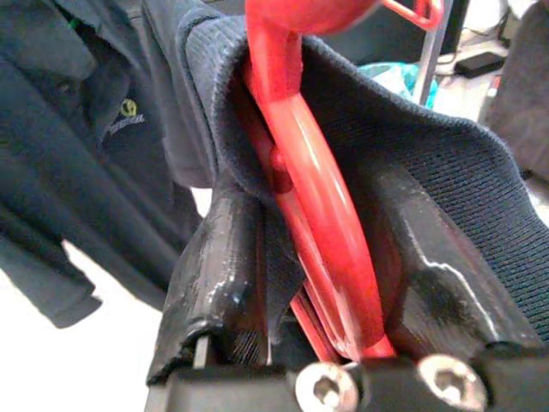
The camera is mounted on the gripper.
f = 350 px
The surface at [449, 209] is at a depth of 90mm.
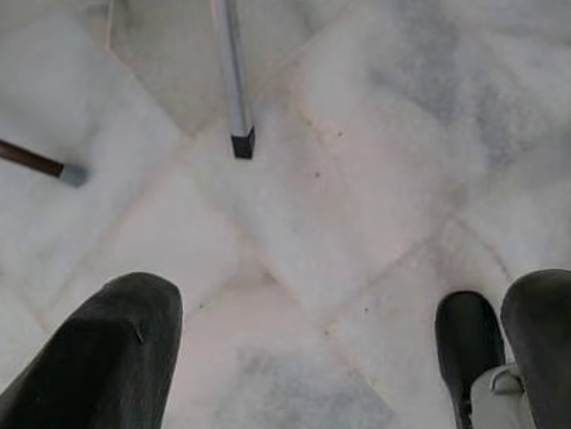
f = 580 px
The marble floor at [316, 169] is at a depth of 679mm.
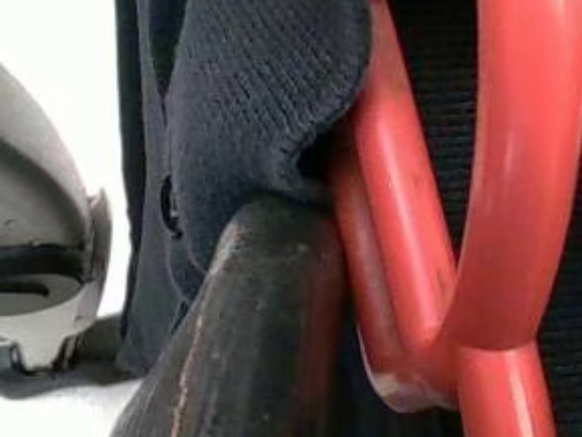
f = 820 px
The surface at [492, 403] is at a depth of 73mm.
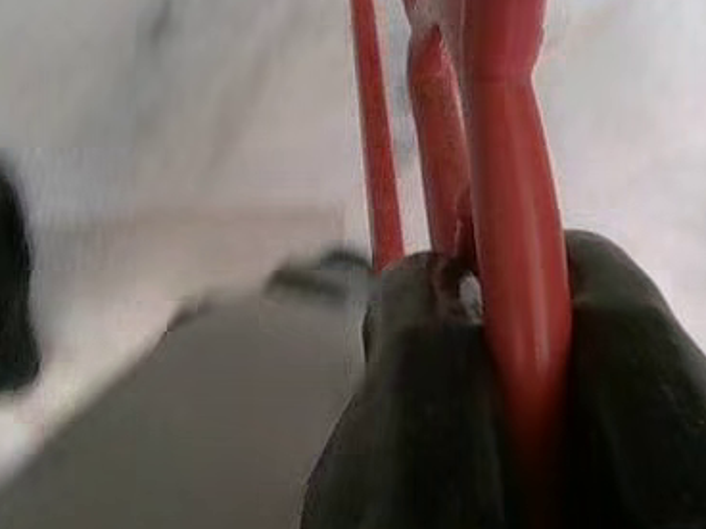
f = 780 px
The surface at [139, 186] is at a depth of 621mm.
